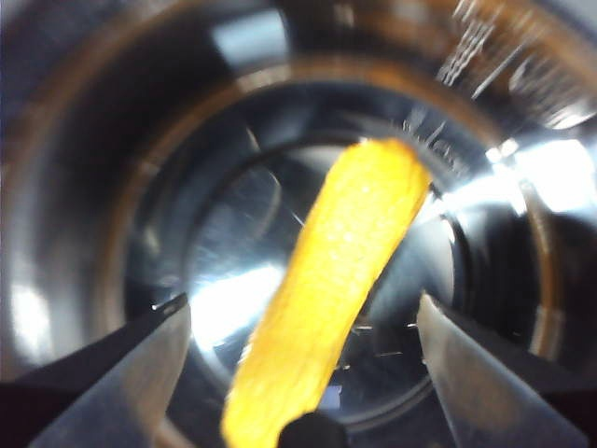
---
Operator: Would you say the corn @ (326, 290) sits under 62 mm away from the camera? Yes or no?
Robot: No.
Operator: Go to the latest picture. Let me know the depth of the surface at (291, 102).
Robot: 188 mm.
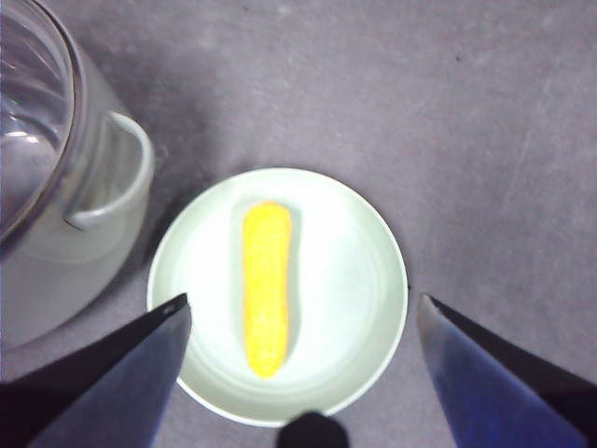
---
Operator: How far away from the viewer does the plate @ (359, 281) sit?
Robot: 351 mm.
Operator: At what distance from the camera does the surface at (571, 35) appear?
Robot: 448 mm.
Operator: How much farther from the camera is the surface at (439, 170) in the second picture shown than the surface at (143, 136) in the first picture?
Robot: 216 mm.
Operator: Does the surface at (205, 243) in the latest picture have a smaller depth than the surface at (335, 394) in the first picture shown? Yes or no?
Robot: No.
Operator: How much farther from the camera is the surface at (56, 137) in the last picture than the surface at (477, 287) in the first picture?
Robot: 180 mm.
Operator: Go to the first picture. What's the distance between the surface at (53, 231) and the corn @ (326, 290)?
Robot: 104 mm.
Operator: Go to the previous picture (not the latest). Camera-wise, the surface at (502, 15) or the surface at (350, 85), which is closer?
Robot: The surface at (502, 15).
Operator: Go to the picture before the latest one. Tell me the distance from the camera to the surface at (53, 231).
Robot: 157 mm.
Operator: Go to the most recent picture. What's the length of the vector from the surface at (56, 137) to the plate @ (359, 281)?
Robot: 290 mm.
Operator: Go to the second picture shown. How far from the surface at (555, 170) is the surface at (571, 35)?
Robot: 167 mm.
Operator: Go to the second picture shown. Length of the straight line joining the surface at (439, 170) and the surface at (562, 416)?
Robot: 345 mm.
